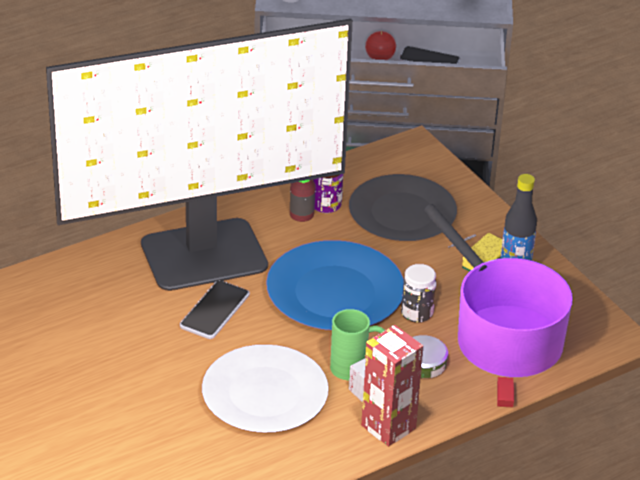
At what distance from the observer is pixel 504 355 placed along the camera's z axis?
11.150 ft

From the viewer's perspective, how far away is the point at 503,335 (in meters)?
3.37

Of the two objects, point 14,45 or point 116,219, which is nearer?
point 116,219

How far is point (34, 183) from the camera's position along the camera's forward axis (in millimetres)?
5173

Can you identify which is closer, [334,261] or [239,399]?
[239,399]

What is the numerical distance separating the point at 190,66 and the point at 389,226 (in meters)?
0.59

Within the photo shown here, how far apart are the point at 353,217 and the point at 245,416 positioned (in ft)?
1.94

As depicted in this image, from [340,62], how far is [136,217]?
1.70m

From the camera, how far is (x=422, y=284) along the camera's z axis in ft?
11.39

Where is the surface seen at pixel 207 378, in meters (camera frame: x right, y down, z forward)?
(-0.200, 0.246, 3.381)

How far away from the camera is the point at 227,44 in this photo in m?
3.37

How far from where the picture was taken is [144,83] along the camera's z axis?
11.041ft

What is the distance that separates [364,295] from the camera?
11.761 ft

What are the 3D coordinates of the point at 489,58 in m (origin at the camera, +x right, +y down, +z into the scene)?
(0.439, -0.470, 4.926)

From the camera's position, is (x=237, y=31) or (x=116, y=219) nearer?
(x=116, y=219)

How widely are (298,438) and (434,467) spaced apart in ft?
3.80

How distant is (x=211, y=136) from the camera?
3488 mm
